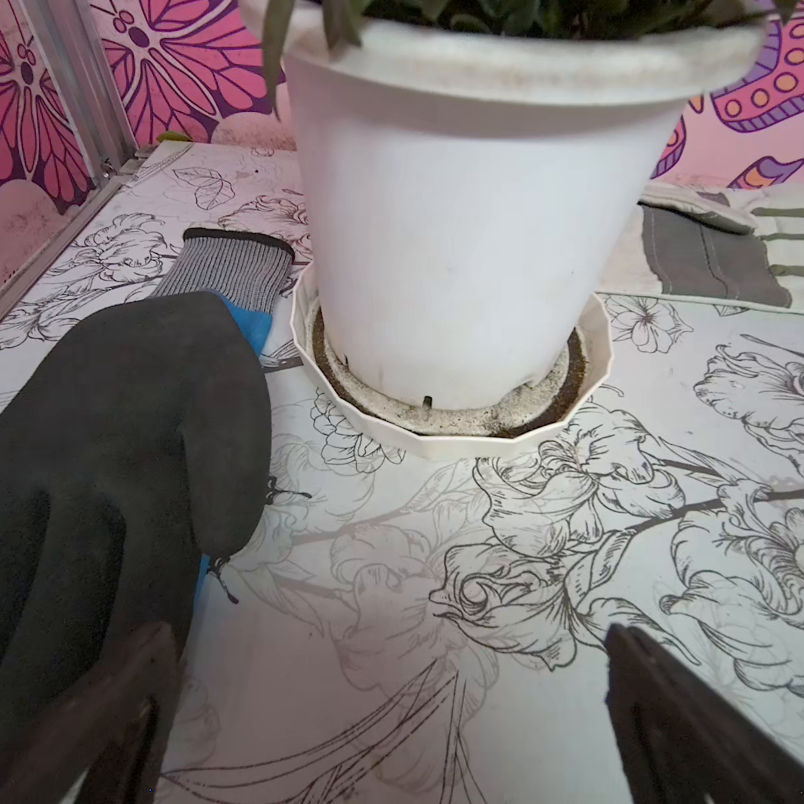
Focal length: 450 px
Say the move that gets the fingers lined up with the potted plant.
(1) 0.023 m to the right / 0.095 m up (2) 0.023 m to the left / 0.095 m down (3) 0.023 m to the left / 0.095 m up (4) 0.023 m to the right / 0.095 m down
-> (1)
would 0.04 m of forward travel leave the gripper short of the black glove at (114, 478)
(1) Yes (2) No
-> (1)
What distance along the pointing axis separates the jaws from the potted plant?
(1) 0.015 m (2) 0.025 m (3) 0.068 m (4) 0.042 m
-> (3)
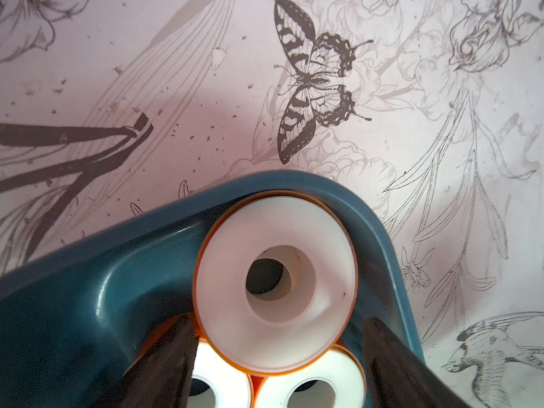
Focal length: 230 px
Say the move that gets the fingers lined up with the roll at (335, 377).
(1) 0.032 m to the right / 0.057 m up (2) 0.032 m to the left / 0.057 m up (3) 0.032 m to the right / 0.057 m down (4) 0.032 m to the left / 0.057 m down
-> (3)
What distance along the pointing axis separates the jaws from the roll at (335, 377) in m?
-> 0.012 m
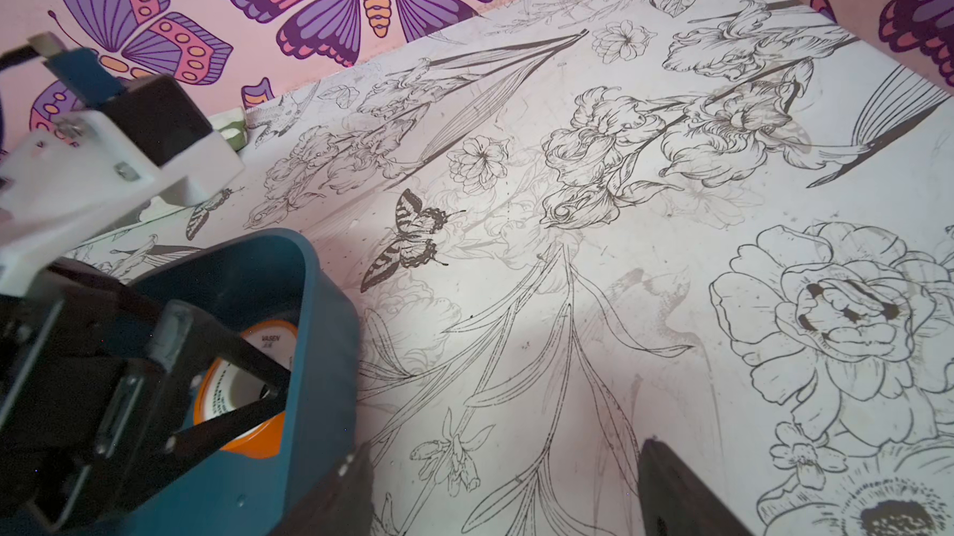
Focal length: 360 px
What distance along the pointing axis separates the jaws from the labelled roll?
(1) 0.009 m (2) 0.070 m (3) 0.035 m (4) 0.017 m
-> (2)
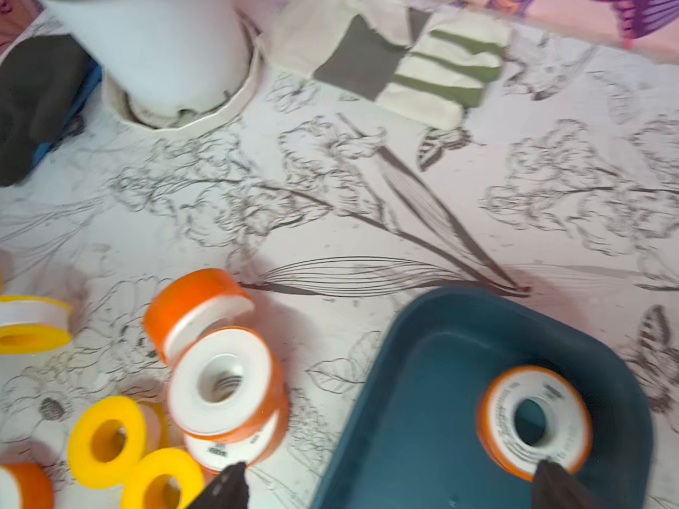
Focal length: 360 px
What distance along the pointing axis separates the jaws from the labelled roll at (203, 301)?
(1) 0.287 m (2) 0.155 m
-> (2)
